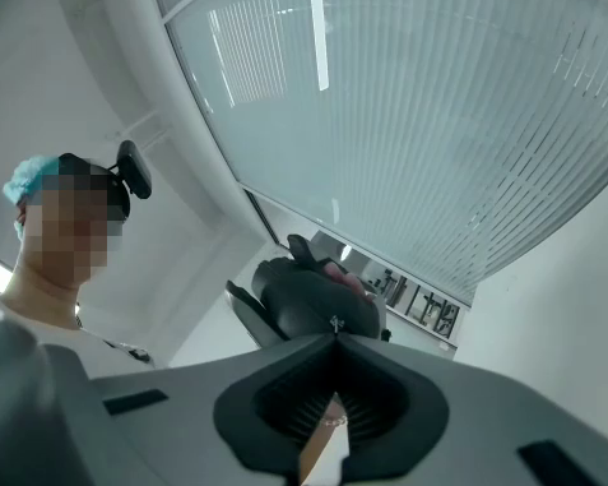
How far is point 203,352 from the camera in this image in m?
1.78

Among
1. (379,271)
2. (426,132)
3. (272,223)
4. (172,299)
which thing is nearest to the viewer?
(426,132)

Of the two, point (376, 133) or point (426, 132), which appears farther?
point (376, 133)

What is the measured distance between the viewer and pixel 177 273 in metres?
2.42

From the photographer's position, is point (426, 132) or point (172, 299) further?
point (172, 299)

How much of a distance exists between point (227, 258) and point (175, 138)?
4.832ft

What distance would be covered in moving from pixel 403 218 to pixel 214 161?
4.438 ft

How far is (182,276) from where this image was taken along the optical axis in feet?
7.93

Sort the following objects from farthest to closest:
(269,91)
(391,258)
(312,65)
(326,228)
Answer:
(326,228), (391,258), (269,91), (312,65)

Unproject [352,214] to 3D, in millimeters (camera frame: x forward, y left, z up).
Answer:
(816, -210, 124)

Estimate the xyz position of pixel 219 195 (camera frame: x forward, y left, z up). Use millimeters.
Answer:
(2068, 944, 517)

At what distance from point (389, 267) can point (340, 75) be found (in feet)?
2.71

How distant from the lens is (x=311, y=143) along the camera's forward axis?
25.33 inches

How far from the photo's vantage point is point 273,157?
87.2cm

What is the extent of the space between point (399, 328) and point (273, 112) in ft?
5.79

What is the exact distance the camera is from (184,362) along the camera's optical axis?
1773 millimetres

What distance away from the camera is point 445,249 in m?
0.58

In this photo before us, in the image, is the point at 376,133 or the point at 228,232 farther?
the point at 228,232

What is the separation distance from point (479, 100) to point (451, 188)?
23.7 cm

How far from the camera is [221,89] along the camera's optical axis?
2.317 ft

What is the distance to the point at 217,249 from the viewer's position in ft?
8.26

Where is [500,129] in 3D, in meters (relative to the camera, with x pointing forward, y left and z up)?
(0.228, -0.381, 0.230)

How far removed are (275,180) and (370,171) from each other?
23.59 inches
